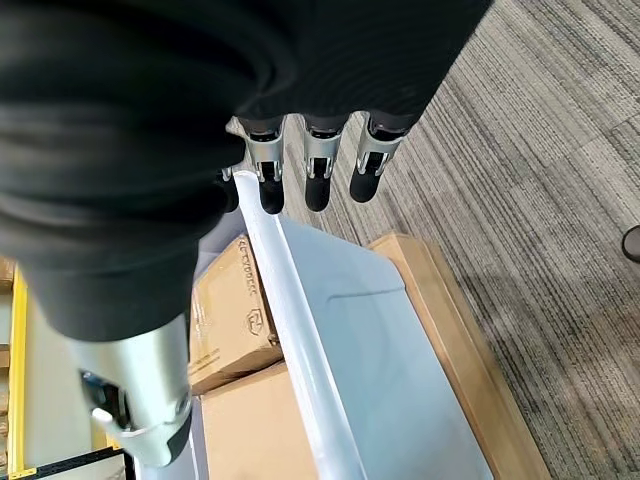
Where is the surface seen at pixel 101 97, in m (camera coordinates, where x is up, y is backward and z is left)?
(0.022, -0.044, 0.029)

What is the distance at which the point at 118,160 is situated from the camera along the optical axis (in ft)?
0.159

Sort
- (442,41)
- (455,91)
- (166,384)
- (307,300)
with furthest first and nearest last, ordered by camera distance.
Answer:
(455,91) → (307,300) → (166,384) → (442,41)

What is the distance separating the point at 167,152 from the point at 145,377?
61mm

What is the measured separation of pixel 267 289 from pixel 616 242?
1.508ft

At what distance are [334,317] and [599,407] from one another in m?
0.390

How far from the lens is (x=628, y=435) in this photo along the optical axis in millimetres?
365

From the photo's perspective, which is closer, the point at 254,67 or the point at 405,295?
the point at 254,67

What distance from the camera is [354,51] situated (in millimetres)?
62

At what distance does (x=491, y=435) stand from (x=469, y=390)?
54 millimetres

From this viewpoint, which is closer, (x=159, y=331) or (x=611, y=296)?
(x=159, y=331)

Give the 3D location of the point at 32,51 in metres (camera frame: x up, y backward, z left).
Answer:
(0.026, -0.039, 0.034)

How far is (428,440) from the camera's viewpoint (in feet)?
0.928

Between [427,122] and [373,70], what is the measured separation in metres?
0.566

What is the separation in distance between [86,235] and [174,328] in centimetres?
3.4

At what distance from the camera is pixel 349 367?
0.776ft

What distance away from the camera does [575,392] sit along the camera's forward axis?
1.306 feet

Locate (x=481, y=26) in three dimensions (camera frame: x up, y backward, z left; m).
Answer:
(0.388, -0.533, -0.299)

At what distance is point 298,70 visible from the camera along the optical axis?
0.210 feet

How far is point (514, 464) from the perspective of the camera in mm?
374

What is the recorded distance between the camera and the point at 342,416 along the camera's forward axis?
0.655 ft

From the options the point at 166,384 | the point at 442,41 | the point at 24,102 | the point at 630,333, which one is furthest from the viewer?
the point at 630,333

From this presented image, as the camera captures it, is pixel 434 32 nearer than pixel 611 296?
Yes
